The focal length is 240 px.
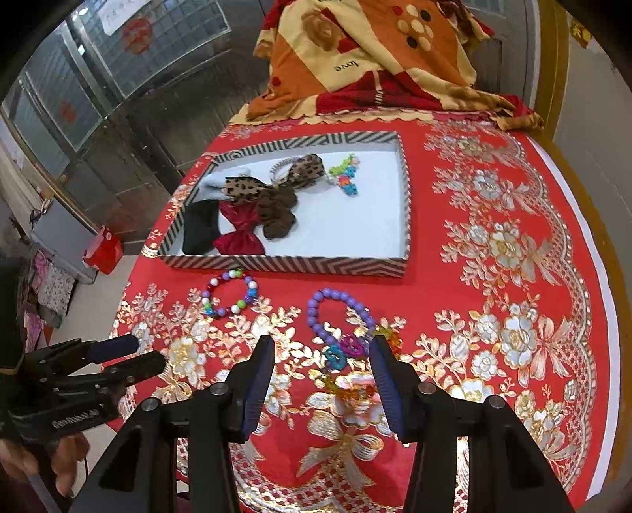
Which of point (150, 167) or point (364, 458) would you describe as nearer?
point (364, 458)

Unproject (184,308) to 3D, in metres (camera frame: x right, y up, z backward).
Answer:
(-0.175, -0.037, -0.281)

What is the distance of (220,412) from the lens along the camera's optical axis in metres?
0.067

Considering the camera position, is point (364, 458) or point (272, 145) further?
point (272, 145)

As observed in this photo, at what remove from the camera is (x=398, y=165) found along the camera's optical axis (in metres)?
0.307

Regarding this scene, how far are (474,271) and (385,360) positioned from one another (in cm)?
18.7

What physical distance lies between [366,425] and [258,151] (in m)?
0.421

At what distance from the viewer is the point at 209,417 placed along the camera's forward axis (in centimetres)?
6.2

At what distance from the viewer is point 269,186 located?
0.992ft

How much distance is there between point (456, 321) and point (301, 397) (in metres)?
0.160

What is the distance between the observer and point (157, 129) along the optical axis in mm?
791

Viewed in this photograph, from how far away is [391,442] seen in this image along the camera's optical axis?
16.6cm

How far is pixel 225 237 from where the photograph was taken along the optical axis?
0.913 feet

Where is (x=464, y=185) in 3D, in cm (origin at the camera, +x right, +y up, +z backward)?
(20.2, 13.1, -27.4)

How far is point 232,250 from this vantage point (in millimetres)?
278

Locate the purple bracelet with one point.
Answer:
(340, 316)

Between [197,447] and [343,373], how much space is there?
169 mm
